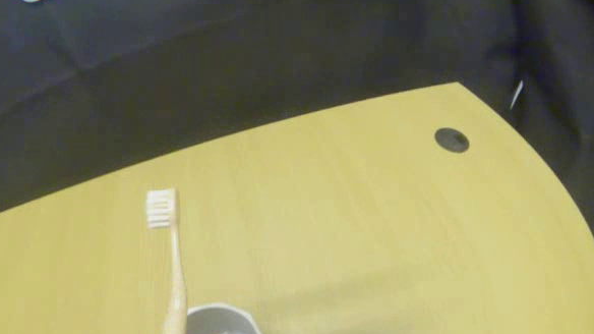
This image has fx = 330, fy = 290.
Query: Let me check the distance from pixel column 229, row 254 to the wooden toothbrush near column 175, row 328. Tell me briefly.
Result: It comes to 243 mm.
Query: Estimate depth: pixel column 229, row 254. Tell me briefly.
Result: Somewhere near 366 mm.
Query: Report the depth value at the wooden toothbrush near column 175, row 328. Tell me briefly.
Result: Close to 126 mm.
Query: What is the distance between the camera and pixel column 305, row 148? Tell me briefly.
Result: The depth is 503 mm.
